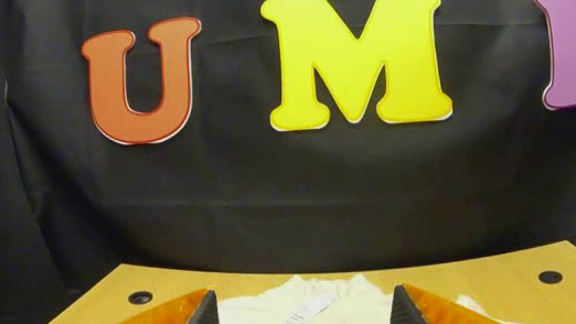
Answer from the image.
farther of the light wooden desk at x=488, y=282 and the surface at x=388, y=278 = the surface at x=388, y=278
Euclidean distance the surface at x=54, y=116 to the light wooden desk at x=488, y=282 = 105.4 cm
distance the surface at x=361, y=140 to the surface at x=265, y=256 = 34.2 cm
